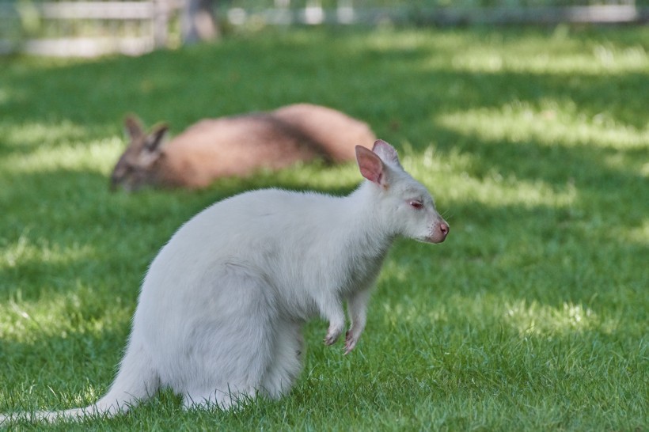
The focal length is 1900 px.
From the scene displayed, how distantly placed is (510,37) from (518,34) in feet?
1.83

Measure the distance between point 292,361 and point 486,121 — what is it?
9.37 meters

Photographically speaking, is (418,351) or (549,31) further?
(549,31)

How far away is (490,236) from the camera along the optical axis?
477 inches

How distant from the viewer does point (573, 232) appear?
1223 cm

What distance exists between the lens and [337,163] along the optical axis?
15820 mm

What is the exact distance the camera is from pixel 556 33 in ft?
73.2

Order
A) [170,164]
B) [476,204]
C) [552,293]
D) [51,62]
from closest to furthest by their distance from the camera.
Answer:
1. [552,293]
2. [476,204]
3. [170,164]
4. [51,62]

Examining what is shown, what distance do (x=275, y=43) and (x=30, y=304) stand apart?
46.9 ft

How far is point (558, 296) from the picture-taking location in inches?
392

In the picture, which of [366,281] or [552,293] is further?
[552,293]

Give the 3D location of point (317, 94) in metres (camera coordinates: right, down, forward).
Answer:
(-0.07, -1.24, 19.36)

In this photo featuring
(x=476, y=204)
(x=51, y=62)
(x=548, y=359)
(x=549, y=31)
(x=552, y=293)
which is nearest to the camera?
(x=548, y=359)

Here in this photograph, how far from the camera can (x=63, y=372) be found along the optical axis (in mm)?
8570

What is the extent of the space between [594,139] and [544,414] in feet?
30.7

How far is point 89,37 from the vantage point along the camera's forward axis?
35031 mm

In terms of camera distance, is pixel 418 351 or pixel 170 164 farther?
pixel 170 164

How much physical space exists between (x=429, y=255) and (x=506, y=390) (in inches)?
188

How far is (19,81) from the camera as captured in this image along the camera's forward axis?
84.0 ft

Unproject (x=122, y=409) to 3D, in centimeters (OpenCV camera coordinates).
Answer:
(-74, 71, 699)

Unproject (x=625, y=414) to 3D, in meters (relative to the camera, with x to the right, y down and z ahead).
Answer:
(0.99, 0.66, 6.27)

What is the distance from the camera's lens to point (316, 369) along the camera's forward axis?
26.5 feet

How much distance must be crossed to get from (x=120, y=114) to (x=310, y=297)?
13292 mm
